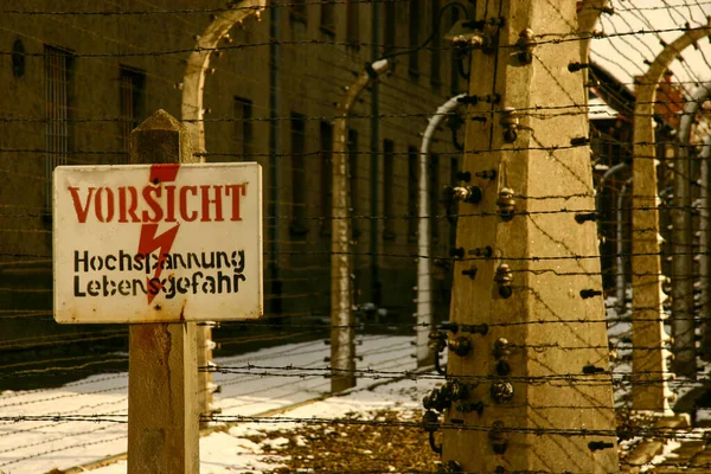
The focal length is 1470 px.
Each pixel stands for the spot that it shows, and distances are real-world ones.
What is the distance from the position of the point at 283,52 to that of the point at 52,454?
15566mm

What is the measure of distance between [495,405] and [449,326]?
1.52ft

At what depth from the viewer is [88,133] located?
18031 mm

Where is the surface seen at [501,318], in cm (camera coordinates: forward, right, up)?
(741, 74, -41)

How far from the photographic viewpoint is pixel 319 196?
26.1 metres

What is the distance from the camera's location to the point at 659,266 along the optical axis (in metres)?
13.3

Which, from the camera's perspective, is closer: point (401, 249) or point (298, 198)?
point (298, 198)

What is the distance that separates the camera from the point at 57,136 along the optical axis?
17.6m

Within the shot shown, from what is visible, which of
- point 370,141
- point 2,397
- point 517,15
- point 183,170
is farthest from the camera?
point 370,141

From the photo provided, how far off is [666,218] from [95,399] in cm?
1809

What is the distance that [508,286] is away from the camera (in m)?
7.33

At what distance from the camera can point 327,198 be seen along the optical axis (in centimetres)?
2648

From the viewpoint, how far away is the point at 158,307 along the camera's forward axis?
4.56 meters

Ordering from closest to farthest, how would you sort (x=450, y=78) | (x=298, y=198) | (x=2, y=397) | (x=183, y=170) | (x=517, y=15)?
1. (x=183, y=170)
2. (x=517, y=15)
3. (x=2, y=397)
4. (x=298, y=198)
5. (x=450, y=78)

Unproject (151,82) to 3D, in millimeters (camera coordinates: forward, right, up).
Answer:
(20234, -2817, 2131)

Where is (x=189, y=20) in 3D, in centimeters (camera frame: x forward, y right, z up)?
(2108, -239, 310)

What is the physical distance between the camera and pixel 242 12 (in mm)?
10625

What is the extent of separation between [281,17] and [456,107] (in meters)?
5.99

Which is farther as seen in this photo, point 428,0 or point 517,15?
point 428,0

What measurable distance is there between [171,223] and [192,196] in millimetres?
108

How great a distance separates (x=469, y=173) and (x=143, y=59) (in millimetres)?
13123

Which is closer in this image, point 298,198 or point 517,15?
point 517,15

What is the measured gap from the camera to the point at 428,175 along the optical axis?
19.0m
